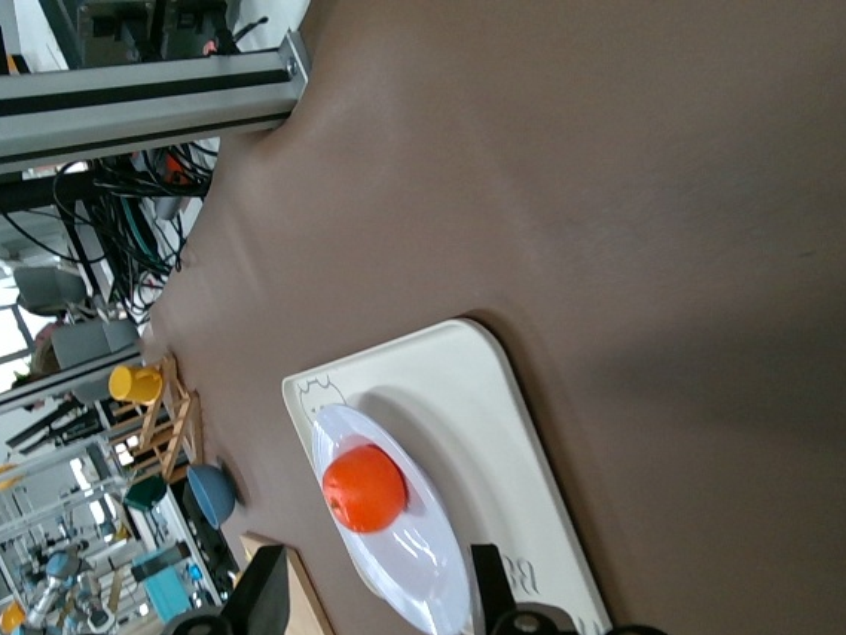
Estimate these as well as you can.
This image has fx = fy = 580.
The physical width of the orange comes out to 69 millimetres.
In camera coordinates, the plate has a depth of 556 millimetres.
